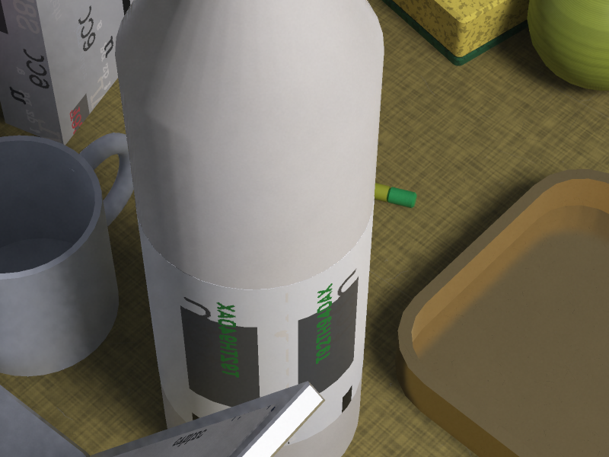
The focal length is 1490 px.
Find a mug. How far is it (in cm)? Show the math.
Location: (40, 229)
Endpoints: (66, 146), (66, 367)
Size in pixels = 367 - 146 = 221 px
True size ≈ 10.2 cm
Depth = focal length × true size / size in pixels = 1490 × 10.2 / 221 = 68.8 cm
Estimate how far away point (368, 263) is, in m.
0.56
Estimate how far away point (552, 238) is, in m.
0.72
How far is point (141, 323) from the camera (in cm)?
69.8
